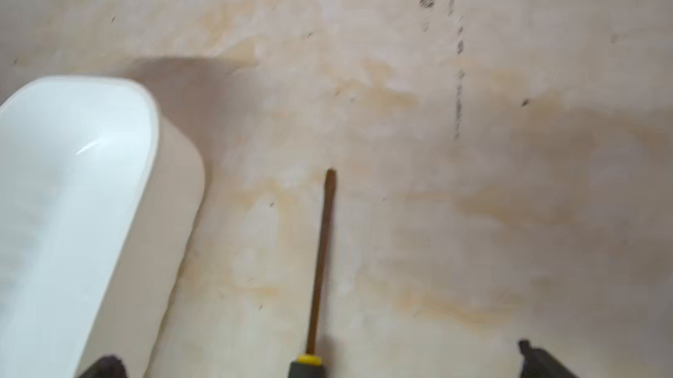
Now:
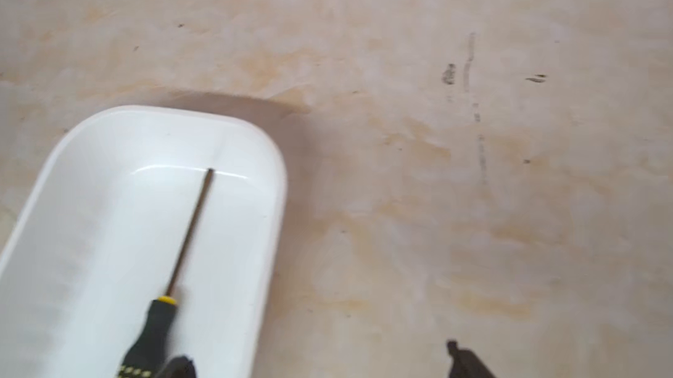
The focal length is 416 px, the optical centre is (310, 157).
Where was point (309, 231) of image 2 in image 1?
[235, 205]
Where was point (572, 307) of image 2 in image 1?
[566, 319]
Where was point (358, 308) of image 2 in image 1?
[271, 298]
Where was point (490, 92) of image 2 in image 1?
[488, 8]
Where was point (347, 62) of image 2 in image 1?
out of view
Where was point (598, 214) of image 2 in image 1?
[635, 176]
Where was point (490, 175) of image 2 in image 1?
[468, 125]
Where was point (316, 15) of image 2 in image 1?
out of view
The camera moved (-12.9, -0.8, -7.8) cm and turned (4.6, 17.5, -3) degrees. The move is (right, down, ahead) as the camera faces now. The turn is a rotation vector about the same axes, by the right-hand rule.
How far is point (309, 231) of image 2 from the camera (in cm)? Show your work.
Same point in image 1: (235, 205)
Lens distortion: small
Corrected for the turn = (235, 205) rotated by (-4.6, -17.5, 3) degrees = (85, 239)
Shift in x = 85 - 309 = -224 px
Pixels from centre = 85 - 310 = -225 px
Depth = (focal length * move right - pixels from centre * move ahead) / shift = (416 * (-12.9) - (-225) * (-7.8)) / (-224) = (-5366.4 - 1755) / (-224) = -7121.4 / (-224) = 31.8 cm
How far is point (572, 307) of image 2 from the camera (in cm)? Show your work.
Same point in image 1: (566, 319)
Lens distortion: small, but non-square pixels can throw off triangulation
Depth by eye ≈ 28.3 cm
